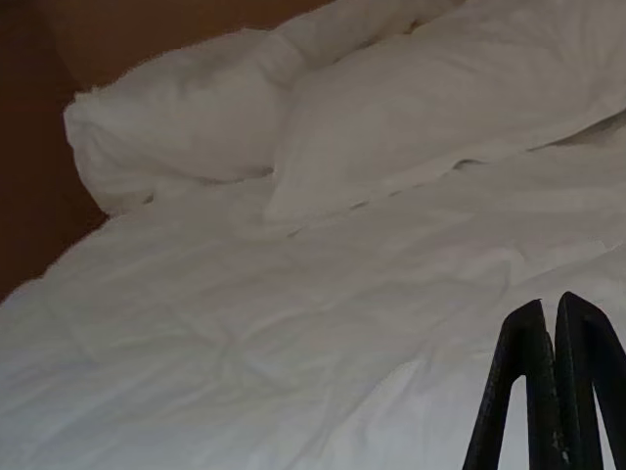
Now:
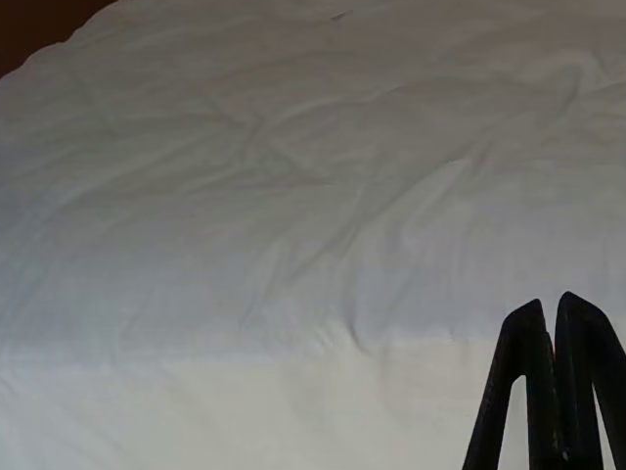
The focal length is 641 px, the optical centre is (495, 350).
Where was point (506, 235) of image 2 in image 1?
[460, 423]
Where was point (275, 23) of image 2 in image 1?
[236, 244]
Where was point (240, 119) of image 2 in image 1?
[211, 339]
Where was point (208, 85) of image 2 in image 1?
[179, 308]
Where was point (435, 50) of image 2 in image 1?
[382, 257]
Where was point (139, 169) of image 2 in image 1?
[119, 396]
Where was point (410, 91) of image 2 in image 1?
[363, 297]
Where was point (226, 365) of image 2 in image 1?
out of view
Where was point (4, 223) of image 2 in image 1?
out of view
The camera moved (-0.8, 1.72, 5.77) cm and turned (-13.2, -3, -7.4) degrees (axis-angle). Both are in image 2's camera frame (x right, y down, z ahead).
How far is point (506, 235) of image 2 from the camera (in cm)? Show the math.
Match in image 1: (460, 423)
Lens distortion: small
With the camera's turn undone = (460, 423) rotated by (13.2, 3, 7.4) degrees = (494, 272)
Shift in y = 272 - 235 = 37 px
Pixels from centre = 272 - 350 = -78 px
Depth = (focal length * move down - pixels from centre * move ahead) / shift = (641 * 1.72 - (-78) * 5.77) / 37 = (1102.52 - (-450.06)) / 37 = 1552.58 / 37 = 42.0 cm
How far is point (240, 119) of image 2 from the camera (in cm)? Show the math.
Match in image 1: (211, 339)
Lens distortion: small
With the camera's turn undone = (211, 339) rotated by (13.2, 3, 7.4) degrees = (254, 155)
Shift in y = 155 - 119 = 36 px
Pixels from centre = 155 - 350 = -195 px
Depth = (focal length * move down - pixels from centre * move ahead) / shift = (641 * 1.72 - (-195) * 5.77) / 36 = (1102.52 - (-1125.15)) / 36 = 2227.67 / 36 = 61.9 cm
